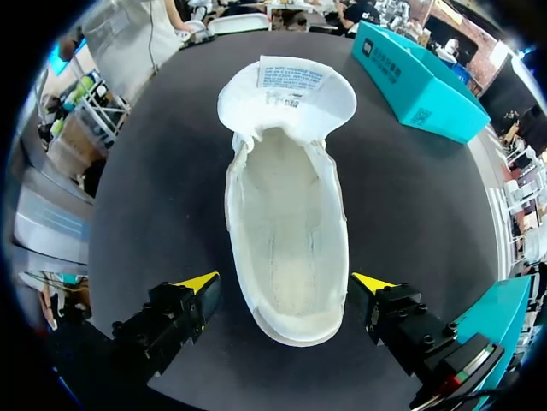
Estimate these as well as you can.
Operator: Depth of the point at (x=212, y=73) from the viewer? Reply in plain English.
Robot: The range from the camera to the point at (x=212, y=73) is 12.6 in.
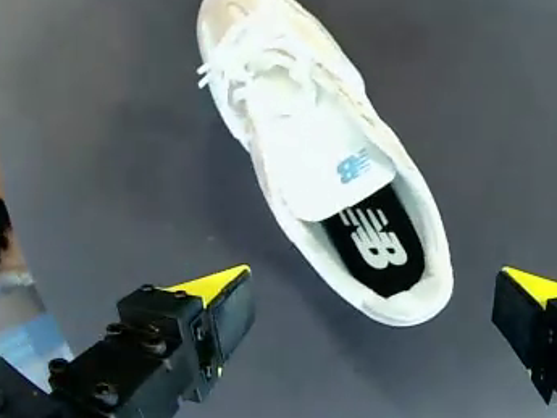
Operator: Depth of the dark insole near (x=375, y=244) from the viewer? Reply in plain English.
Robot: The range from the camera to the dark insole near (x=375, y=244) is 9.3 in.
